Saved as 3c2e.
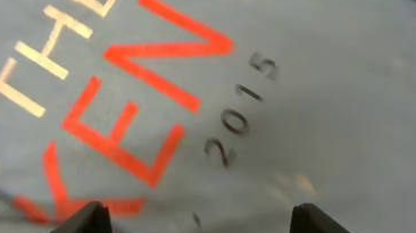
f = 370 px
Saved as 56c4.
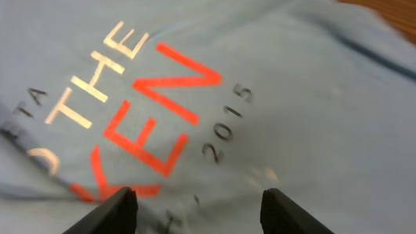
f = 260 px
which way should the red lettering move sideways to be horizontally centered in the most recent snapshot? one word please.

right

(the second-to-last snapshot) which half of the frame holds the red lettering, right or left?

left

